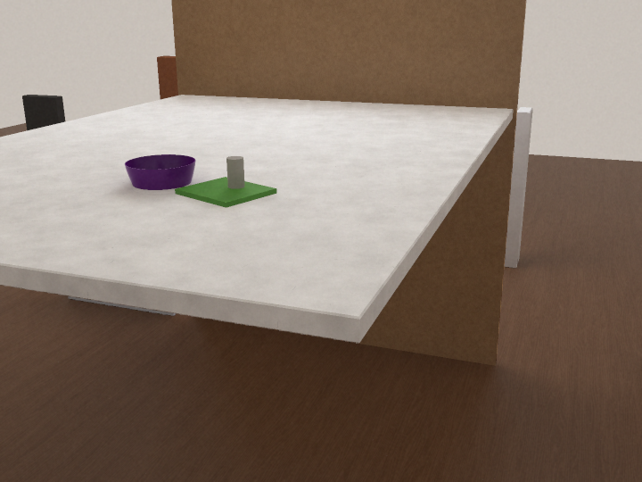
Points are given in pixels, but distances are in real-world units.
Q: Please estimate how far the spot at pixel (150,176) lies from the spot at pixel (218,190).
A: Approx. 12 centimetres.
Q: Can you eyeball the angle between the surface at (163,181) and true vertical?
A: Approx. 16 degrees.
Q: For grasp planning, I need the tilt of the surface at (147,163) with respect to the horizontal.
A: Approx. 76 degrees.
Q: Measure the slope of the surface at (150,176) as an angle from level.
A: Approx. 77 degrees.
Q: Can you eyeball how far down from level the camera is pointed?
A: Approx. 19 degrees.
